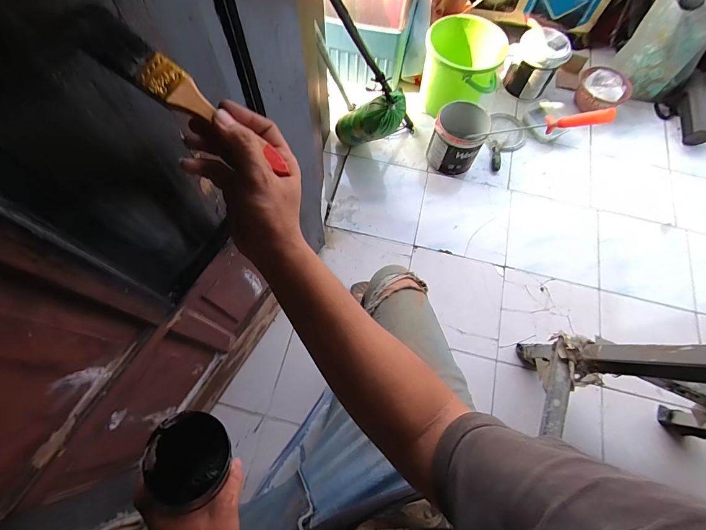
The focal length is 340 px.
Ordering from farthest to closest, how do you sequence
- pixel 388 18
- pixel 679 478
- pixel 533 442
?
pixel 388 18 → pixel 679 478 → pixel 533 442

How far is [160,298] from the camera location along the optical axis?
492 millimetres

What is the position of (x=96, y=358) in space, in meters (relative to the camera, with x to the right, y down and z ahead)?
(-0.325, 0.119, 0.436)

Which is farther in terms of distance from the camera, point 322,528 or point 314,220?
point 314,220

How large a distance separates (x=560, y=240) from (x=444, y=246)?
434mm

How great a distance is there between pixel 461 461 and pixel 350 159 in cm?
115.5

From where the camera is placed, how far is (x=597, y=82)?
1.38 metres

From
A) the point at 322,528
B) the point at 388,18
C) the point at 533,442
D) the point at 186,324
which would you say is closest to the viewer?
the point at 533,442

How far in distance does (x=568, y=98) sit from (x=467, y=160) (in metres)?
0.88

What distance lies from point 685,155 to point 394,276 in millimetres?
1564

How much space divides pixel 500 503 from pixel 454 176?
3.918 ft

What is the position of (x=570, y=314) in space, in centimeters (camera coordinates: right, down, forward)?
(66.4, 15.2, 105.0)

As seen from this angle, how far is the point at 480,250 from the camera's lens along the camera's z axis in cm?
109.7

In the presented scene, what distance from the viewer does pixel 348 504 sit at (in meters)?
0.36

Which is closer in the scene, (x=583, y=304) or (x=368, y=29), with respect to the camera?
(x=583, y=304)

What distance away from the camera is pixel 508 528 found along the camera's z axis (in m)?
0.20

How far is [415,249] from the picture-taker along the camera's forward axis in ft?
3.62

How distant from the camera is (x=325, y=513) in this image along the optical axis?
0.36 m

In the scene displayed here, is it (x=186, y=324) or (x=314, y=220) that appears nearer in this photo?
(x=186, y=324)

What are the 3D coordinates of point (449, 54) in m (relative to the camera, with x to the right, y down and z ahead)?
(0.401, -0.870, 1.423)

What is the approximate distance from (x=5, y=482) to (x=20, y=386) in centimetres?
14.5

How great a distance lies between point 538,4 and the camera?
1.50 meters

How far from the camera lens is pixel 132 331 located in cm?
47.4
